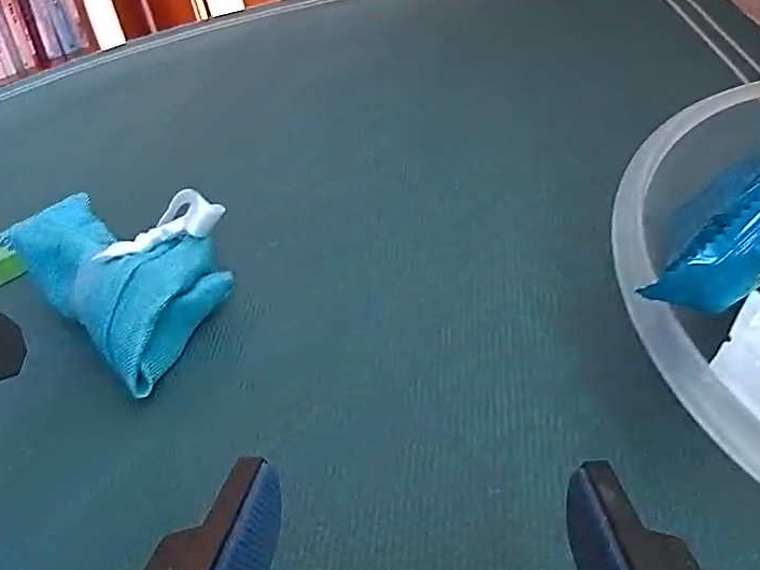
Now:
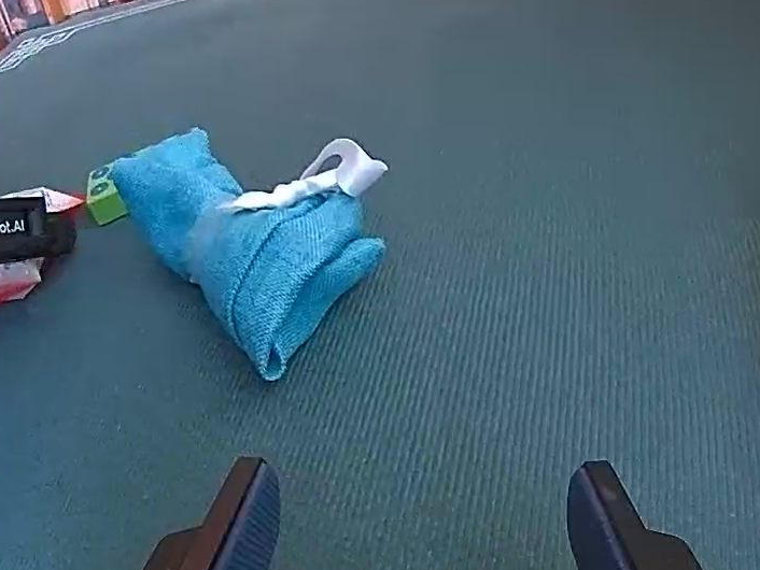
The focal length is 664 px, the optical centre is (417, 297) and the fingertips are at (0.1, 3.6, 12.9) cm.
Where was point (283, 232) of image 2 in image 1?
[141, 273]
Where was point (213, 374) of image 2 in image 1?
[100, 399]
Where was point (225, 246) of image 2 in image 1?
[99, 289]
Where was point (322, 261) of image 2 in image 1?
[173, 295]
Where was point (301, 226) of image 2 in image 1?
[156, 266]
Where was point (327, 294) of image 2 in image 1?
[186, 322]
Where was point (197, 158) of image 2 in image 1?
[79, 218]
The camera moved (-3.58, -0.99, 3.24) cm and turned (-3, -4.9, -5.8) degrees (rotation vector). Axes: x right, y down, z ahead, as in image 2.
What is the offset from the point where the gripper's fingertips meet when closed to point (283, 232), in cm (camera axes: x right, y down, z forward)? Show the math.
Match in image 1: (141, 273)
Lens distortion: too large to triangulate
Depth ≈ 19.0 cm
Right of the camera = (x - centre x) * depth / focal length = (283 - 417) * 19.0 / 664 = -3.8 cm
Down from the camera = (y - centre y) * depth / focal length = (232 - 297) * 19.0 / 664 = -1.9 cm
From the fingertips = (right, down, depth) - fingertips = (-3.8, -1.9, 19.0) - (0.1, 3.6, 12.9) = (-3.9, -5.5, 6.1) cm
If I closed now, would that point be between the fingertips? no
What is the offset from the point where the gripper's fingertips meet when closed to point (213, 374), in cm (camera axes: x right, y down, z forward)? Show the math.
Match in image 1: (100, 399)
Lens distortion: too large to triangulate
Depth ≈ 20.5 cm
Right of the camera ≈ -6.5 cm
Down from the camera ≈ 2.5 cm
From the fingertips = (right, down, depth) - fingertips = (-6.5, 2.5, 20.5) - (0.1, 3.6, 12.9) = (-6.6, -1.1, 7.6) cm
If I closed now, would that point be between the fingertips? no
